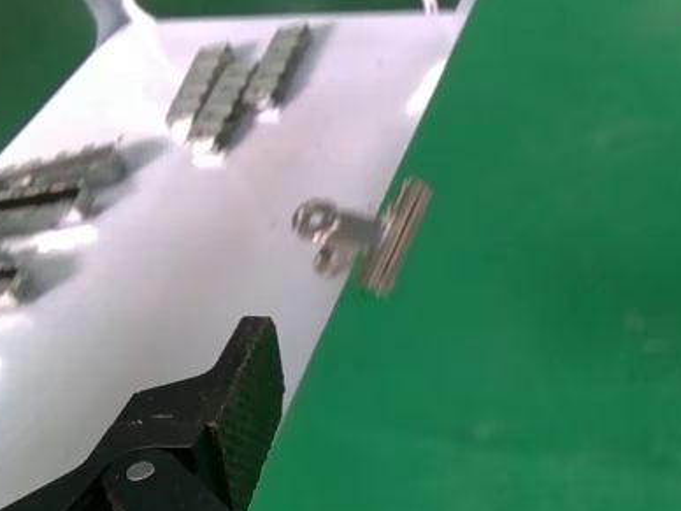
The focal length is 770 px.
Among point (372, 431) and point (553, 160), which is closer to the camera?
point (372, 431)

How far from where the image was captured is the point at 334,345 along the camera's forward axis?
1.130ft

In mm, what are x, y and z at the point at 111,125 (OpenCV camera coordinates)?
(-193, -111, 705)

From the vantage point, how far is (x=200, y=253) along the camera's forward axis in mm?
564

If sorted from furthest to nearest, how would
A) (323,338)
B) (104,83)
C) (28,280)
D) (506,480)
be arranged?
(104,83), (28,280), (323,338), (506,480)

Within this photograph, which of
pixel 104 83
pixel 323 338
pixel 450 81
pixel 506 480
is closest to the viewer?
pixel 506 480

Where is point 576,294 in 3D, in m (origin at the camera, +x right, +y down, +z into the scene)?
(0.104, 0.017, 0.325)

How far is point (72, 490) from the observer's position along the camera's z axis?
0.362 feet

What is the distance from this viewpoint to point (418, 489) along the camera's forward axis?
0.28m

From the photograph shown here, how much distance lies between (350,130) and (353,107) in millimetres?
29

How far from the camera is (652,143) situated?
37.6 cm

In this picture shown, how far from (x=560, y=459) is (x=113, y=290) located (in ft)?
1.23

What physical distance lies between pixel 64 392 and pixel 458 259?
0.945ft

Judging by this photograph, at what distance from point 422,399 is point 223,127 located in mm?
387

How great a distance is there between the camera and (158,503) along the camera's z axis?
104 mm

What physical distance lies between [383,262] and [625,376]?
0.13 m

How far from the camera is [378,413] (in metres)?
0.31

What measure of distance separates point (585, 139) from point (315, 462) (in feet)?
0.71

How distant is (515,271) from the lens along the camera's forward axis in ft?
1.13

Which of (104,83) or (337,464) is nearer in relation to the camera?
(337,464)

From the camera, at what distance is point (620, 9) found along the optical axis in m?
0.46

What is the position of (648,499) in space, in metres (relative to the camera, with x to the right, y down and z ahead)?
(0.109, 0.087, 0.254)

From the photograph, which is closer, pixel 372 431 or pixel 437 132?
pixel 372 431
